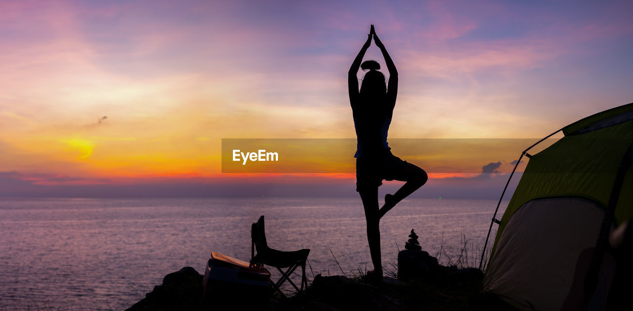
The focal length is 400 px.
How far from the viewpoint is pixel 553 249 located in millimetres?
5188

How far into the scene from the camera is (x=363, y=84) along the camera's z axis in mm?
5676

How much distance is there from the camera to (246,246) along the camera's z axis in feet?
199

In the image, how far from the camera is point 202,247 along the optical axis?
194 ft

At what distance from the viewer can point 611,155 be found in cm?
510

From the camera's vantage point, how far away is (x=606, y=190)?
4836 mm

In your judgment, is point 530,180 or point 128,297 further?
point 128,297

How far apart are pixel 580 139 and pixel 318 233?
69.6 metres

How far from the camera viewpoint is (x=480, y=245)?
3975 centimetres

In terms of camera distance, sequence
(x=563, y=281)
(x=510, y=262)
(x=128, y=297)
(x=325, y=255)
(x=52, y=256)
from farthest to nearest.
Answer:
(x=52, y=256)
(x=325, y=255)
(x=128, y=297)
(x=510, y=262)
(x=563, y=281)

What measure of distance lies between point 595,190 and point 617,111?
5.37ft

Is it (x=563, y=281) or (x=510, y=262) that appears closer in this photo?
(x=563, y=281)

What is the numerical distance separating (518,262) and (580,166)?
159 cm

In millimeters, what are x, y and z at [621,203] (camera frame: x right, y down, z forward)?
(3457, 544, 4543)

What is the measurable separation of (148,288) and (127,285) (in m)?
3.87

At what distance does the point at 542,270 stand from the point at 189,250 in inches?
2250

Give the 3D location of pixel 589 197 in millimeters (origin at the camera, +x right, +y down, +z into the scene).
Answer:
(3433, 522, 5035)

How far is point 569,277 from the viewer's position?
4.86 metres

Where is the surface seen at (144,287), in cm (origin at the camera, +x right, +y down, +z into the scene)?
(-1558, 1189, 3622)

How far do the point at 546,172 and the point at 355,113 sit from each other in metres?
3.21

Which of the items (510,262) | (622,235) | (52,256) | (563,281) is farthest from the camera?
(52,256)

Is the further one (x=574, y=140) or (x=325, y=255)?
(x=325, y=255)

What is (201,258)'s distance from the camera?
50.0 meters
